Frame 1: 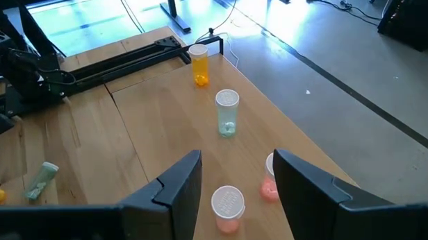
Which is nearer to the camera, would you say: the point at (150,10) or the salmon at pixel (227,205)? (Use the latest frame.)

The salmon at pixel (227,205) is closer to the camera.

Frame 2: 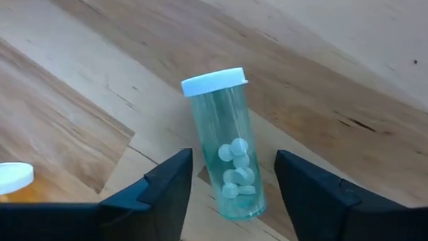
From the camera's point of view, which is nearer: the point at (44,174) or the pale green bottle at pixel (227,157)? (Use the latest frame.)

That's the pale green bottle at pixel (227,157).

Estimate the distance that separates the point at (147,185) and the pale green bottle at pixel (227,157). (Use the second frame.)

Around 3.9 cm.

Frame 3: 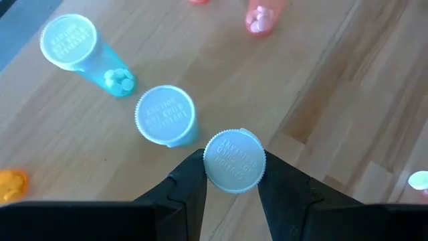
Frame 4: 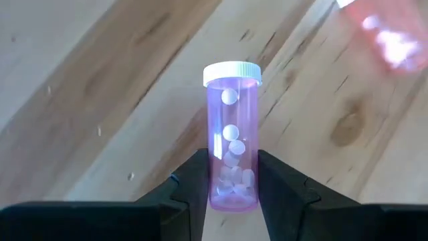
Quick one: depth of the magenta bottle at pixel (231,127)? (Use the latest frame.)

It's 9.2 cm away.

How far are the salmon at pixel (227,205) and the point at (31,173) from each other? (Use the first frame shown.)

About 44.5 cm apart.

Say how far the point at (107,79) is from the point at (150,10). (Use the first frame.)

About 247.6 cm apart.

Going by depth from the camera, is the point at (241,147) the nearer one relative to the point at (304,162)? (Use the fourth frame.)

yes

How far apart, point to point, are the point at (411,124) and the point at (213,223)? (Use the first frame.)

Just about 183.3 cm.

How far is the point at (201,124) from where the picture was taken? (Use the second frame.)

That's 9.9 cm.

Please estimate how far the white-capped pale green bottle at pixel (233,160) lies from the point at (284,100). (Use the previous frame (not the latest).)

The distance is about 24.4 cm.

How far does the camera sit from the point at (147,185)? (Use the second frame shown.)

6.8 cm from the camera.

